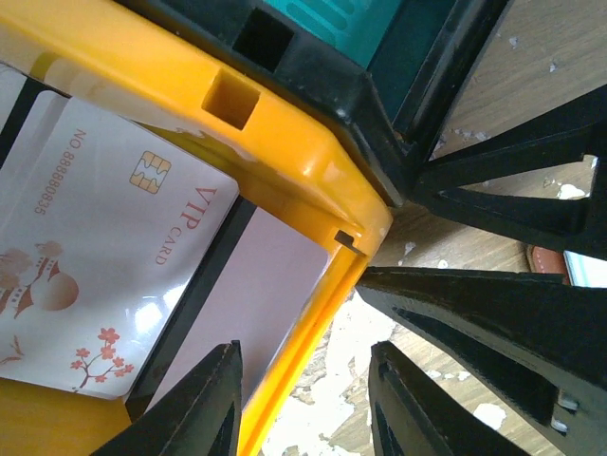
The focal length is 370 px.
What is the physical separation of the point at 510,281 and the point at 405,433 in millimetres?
40

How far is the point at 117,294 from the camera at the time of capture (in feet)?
0.385

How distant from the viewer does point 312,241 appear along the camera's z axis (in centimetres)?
9.7

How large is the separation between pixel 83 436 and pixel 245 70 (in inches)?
4.69

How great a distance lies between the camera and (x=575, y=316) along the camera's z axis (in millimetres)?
69

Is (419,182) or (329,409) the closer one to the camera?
(419,182)

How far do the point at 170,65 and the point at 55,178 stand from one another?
0.235 feet

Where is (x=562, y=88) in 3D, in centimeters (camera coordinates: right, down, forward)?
(11.0, -6.0, 15.5)

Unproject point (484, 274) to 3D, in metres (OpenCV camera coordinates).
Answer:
(0.045, 0.010, 0.092)

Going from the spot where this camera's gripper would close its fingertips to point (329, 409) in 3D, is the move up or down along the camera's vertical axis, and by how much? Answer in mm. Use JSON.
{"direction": "down", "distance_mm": 43}

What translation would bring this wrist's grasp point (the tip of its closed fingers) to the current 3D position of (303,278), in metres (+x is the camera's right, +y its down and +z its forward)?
(0.000, -0.022, 0.002)

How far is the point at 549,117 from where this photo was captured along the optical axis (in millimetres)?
105

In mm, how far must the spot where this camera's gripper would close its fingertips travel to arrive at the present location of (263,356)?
13

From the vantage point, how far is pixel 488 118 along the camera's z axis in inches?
5.92

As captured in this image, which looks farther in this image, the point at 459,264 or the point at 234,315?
the point at 459,264

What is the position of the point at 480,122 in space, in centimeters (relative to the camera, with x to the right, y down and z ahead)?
(7.2, -4.5, 15.0)

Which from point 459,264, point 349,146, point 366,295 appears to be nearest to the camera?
point 349,146

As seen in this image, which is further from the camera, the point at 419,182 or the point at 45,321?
the point at 419,182

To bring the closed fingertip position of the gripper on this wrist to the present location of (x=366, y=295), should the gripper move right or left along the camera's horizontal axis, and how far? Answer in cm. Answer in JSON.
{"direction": "right", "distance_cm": 2.0}

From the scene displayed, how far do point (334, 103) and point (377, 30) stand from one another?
0.083 m

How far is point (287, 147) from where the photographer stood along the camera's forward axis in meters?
0.059

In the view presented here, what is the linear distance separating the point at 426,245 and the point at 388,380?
0.086 metres

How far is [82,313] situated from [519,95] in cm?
18.1

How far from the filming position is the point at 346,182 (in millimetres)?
73

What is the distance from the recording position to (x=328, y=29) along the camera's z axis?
12.0 cm

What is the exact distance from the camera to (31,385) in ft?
0.396

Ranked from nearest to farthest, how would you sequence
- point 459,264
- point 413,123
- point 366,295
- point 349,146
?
point 349,146
point 413,123
point 366,295
point 459,264
